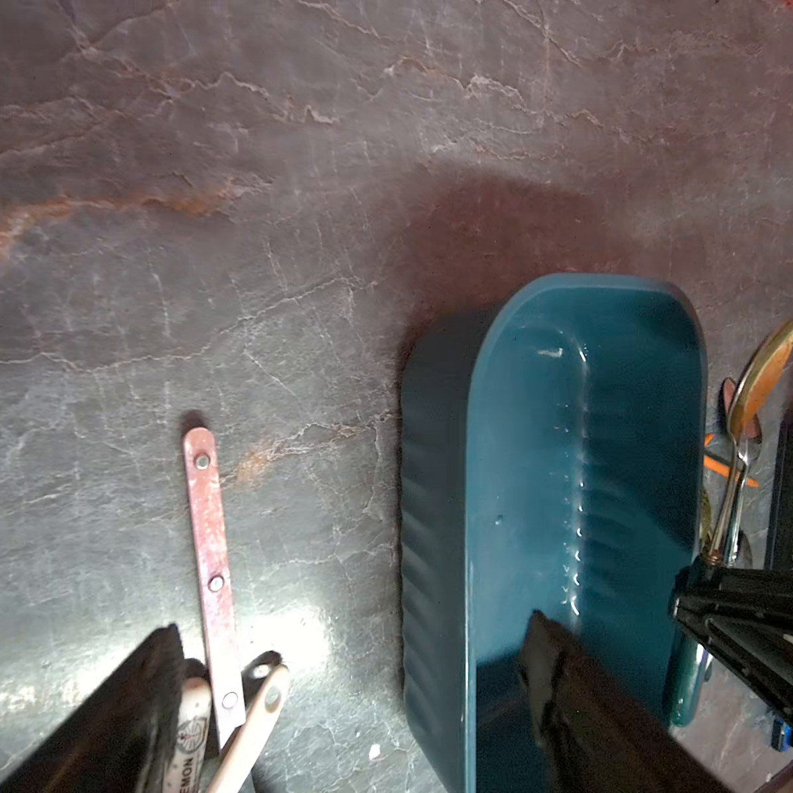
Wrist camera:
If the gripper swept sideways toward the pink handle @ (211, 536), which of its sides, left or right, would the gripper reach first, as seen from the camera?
right
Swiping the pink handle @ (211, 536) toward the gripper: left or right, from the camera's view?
right
